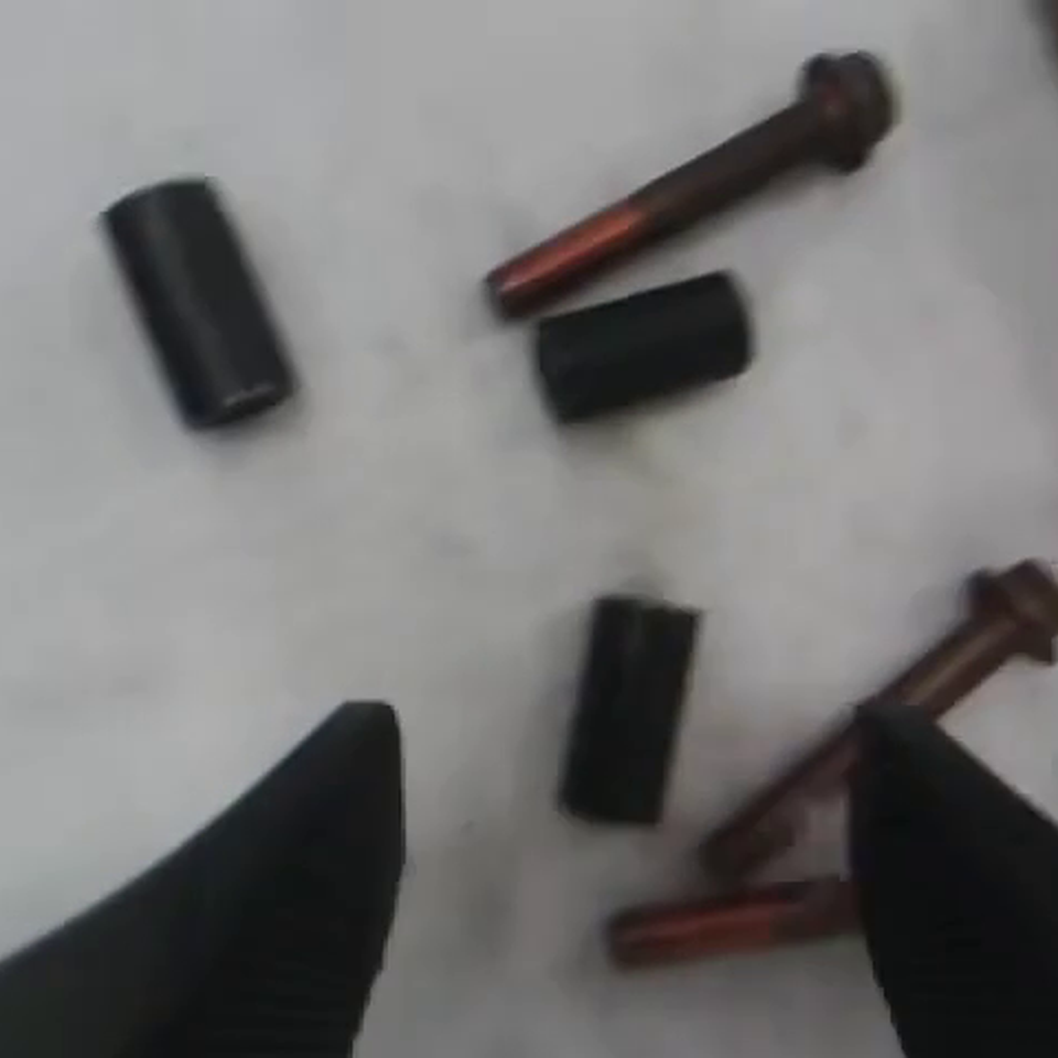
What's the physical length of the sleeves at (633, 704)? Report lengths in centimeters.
3.6 cm.
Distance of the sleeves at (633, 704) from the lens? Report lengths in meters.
0.172 m.
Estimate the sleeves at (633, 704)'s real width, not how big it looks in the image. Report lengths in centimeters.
1.7 cm.
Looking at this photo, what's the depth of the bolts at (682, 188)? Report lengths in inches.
7.1 in.
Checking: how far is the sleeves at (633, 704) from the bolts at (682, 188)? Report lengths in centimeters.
8.5 cm.
